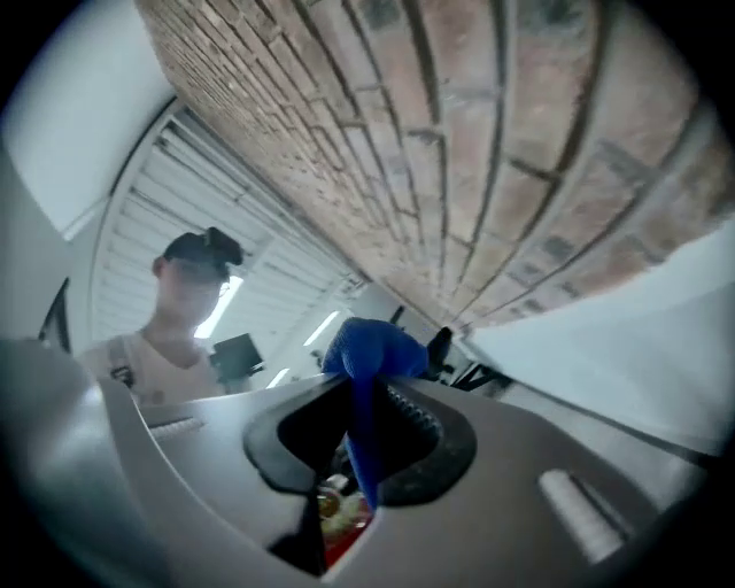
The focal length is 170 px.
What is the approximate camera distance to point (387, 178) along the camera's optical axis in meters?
0.27

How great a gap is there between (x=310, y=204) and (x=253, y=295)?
210.2cm

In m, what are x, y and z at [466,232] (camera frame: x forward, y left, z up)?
(0.245, -0.159, 0.089)

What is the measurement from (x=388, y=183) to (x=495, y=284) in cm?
28.2

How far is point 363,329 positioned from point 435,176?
21.0cm

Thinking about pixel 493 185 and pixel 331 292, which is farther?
pixel 331 292

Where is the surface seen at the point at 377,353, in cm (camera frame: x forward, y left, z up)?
(10.8, -0.7, -4.2)

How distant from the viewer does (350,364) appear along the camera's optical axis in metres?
0.10

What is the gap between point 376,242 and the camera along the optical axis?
74.3cm

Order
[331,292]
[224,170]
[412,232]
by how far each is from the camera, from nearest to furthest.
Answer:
[412,232], [224,170], [331,292]

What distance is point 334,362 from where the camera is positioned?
0.356ft

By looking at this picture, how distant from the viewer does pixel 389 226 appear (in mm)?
469

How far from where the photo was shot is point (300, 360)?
3656mm

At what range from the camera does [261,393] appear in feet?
0.23

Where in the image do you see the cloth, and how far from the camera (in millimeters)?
[368,373], 102 millimeters

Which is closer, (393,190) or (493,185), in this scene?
(493,185)

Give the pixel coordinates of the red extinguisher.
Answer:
(346, 531)

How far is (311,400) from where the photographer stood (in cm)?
7.0

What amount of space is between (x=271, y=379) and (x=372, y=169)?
15.544 ft
